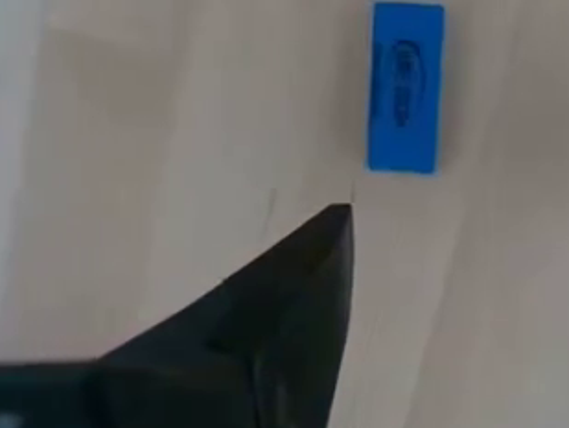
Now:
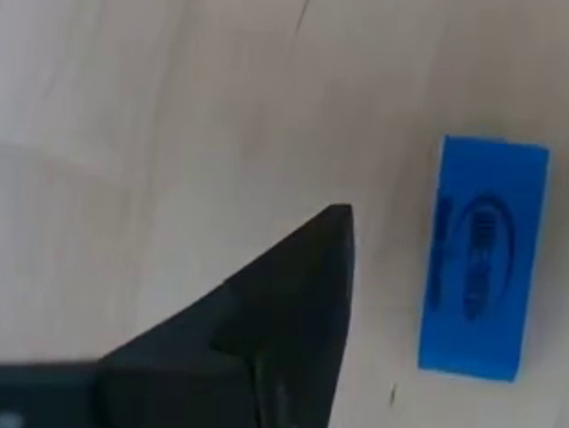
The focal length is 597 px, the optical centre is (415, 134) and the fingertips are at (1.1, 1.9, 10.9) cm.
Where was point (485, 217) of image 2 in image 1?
[404, 54]
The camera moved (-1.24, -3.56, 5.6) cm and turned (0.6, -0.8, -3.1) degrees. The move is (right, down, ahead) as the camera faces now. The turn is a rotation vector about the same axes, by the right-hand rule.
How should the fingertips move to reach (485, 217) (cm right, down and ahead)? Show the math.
Match in image 1: (404, 54)
Lens distortion: small
Corrected for the turn = (404, 54) rotated by (-0.6, 0.8, 3.1) degrees = (417, 60)
Parallax in y = 60 - 217 = -157 px
Pixels from centre = 60 - 134 = -74 px
Depth = (focal length * move down - pixels from centre * move ahead) / parallax = (597 * (-3.56) - (-74) * 5.6) / (-157) = (-2125.32 - (-414.4)) / (-157) = -1710.92 / (-157) = 10.9 cm
Right of the camera = (x - centre x) * depth / focal length = (485 - 415) * 10.9 / 597 = 1.3 cm
Down from the camera = (y - centre y) * depth / focal length = (217 - 134) * 10.9 / 597 = 1.5 cm
Offset = (right, down, depth) - fingertips = (1.3, 1.5, 10.9) - (1.1, 1.9, 10.9) = (0.2, -0.4, 0.0) cm
Between the fingers? yes
